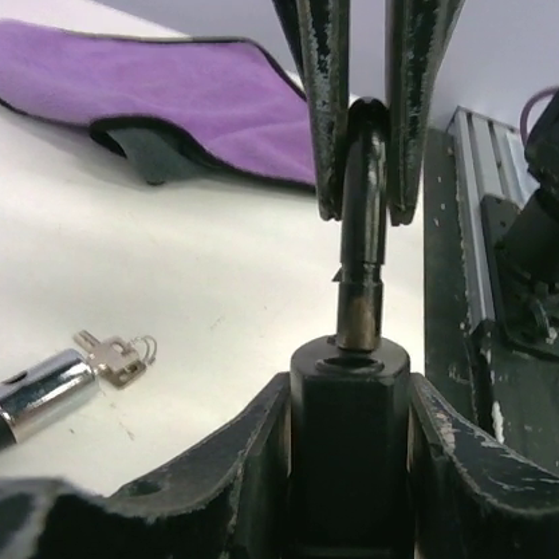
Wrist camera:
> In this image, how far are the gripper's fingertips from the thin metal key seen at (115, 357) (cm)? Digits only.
15.4
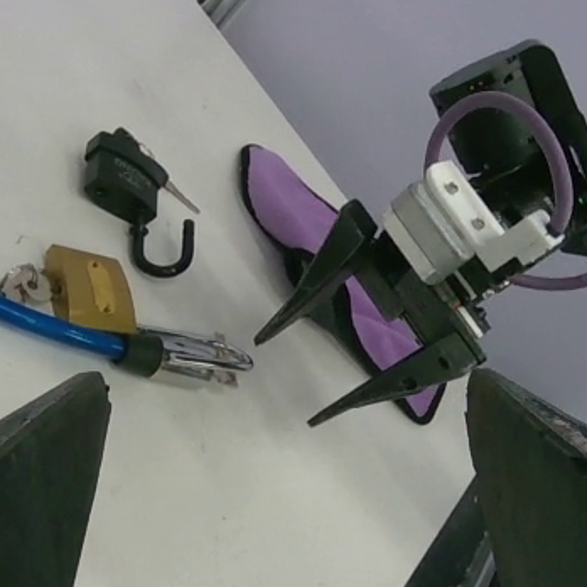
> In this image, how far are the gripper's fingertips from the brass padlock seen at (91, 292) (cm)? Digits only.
25.3
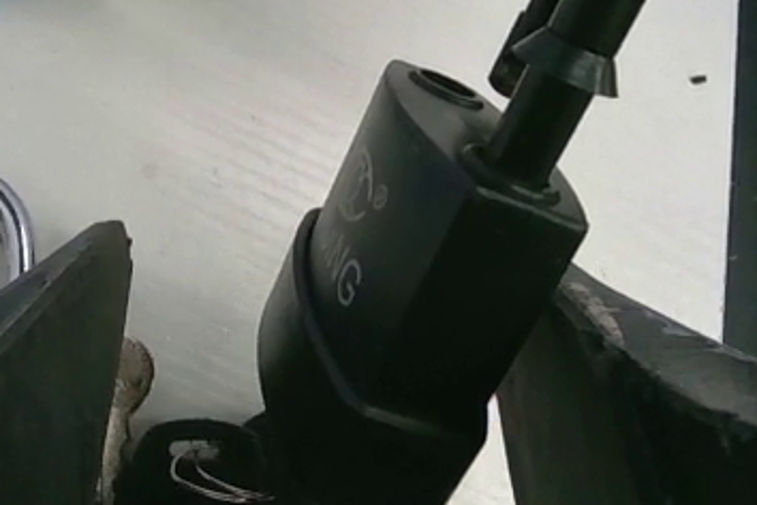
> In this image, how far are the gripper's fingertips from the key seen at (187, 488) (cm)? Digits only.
4.8
